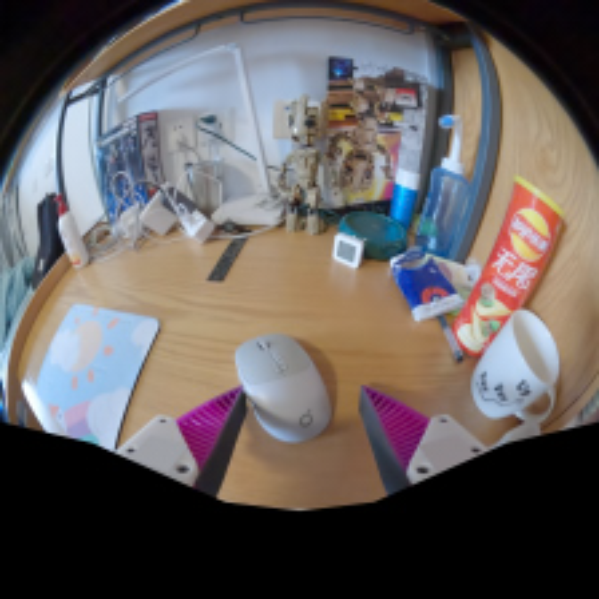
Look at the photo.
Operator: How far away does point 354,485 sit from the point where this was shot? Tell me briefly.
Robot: In camera coordinates, point 354,485 has a depth of 138 mm.
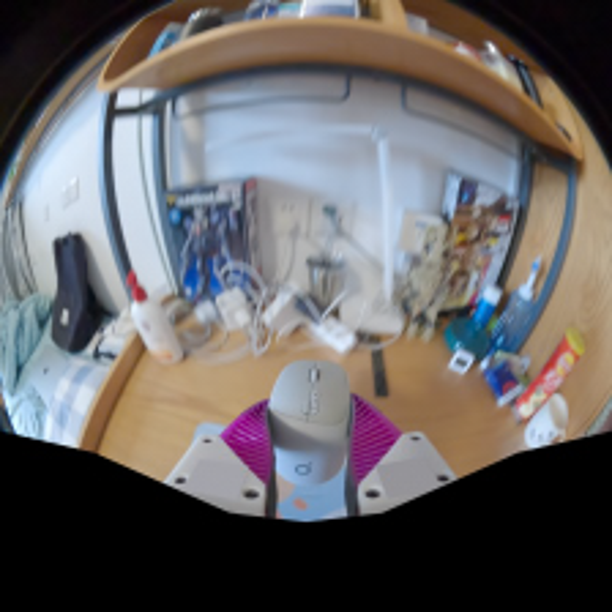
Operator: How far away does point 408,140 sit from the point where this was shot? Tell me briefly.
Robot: In camera coordinates, point 408,140 has a depth of 370 mm.
